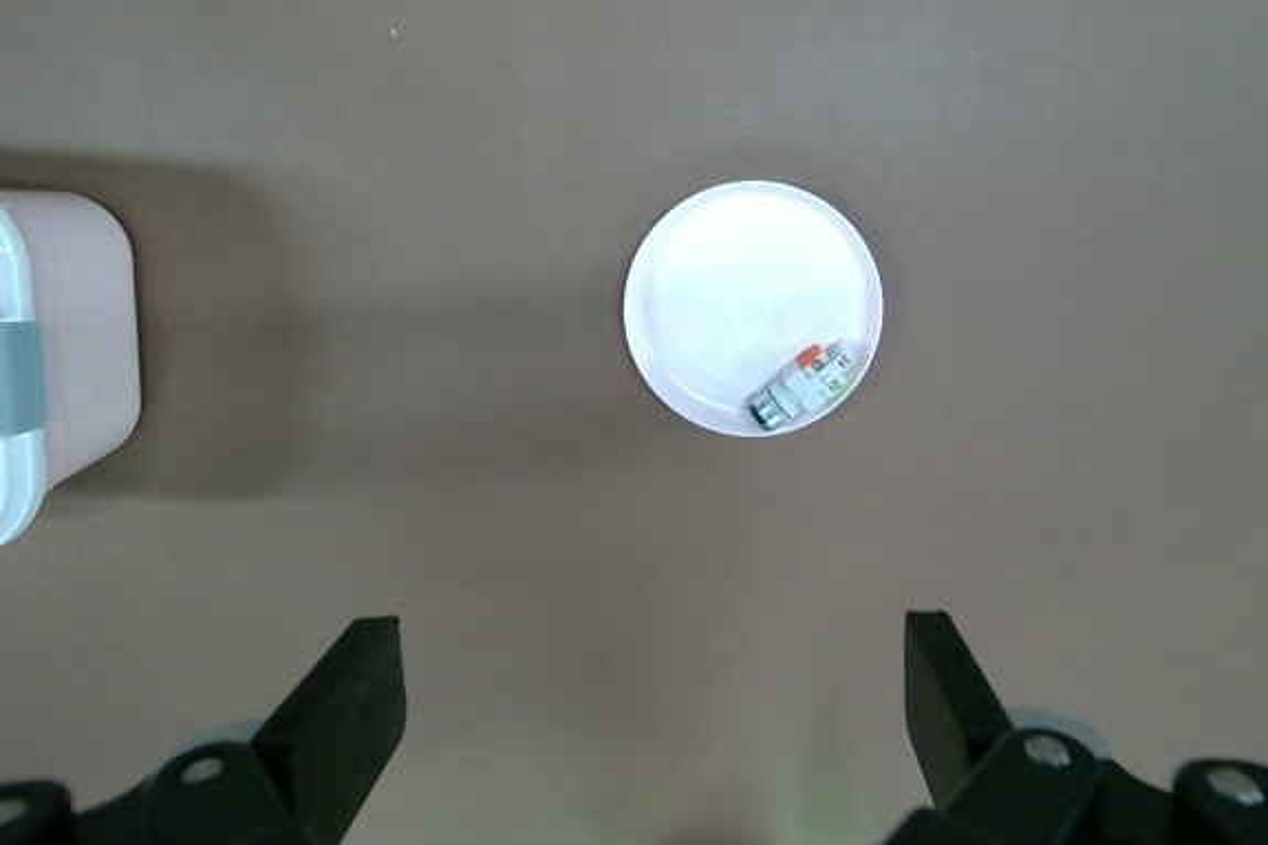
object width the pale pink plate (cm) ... 18.7
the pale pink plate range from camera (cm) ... 62.0
